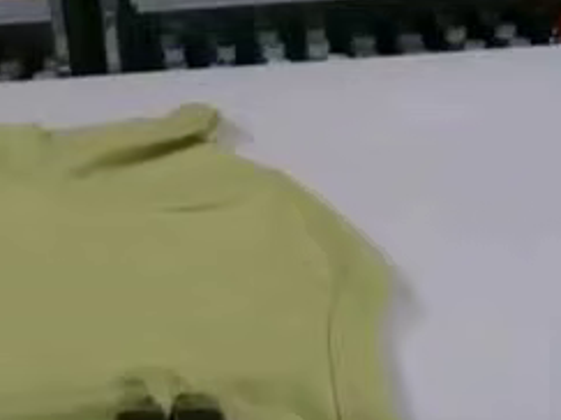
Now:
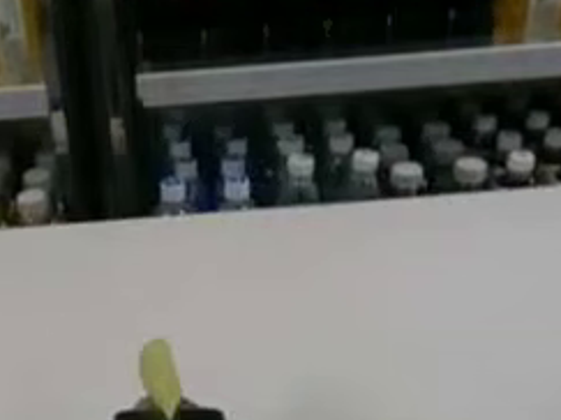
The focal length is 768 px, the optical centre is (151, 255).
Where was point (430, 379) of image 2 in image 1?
[284, 171]
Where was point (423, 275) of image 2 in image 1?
[303, 111]
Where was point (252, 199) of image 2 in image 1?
hidden
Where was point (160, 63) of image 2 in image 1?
out of view
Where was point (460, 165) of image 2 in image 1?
hidden
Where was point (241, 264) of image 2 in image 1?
[169, 105]
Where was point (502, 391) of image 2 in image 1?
[332, 178]
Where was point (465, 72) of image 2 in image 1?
out of view
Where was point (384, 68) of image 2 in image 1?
out of view
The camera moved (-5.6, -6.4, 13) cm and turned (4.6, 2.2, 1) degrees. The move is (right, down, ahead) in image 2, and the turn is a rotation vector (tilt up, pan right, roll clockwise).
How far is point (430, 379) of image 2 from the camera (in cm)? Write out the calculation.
Match in image 1: (284, 171)
Lens distortion: small
With the camera's turn undone = (284, 171) rotated by (-4.6, -2.2, -1) degrees = (252, 231)
Parallax in x = 252 - 430 = -178 px
Pixels from centre = 252 - 151 = 101 px
Depth = (focal length × move right - pixels from centre × move ahead) / parallax = (768 × (-5.6) - 101 × 13) / (-178) = (-4300.8 - 1313) / (-178) = -5613.8 / (-178) = 31.5 cm
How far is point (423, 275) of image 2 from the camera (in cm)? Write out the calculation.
Match in image 1: (303, 111)
Lens distortion: small
With the camera's turn undone = (303, 111) rotated by (-4.6, -2.2, -1) degrees = (269, 172)
Parallax in x = 269 - 423 = -154 px
Pixels from centre = 269 - 151 = 118 px
Depth = (focal length × move right - pixels from centre × move ahead) / parallax = (768 × (-5.6) - 118 × 13) / (-154) = (-4300.8 - 1534) / (-154) = -5834.8 / (-154) = 37.9 cm
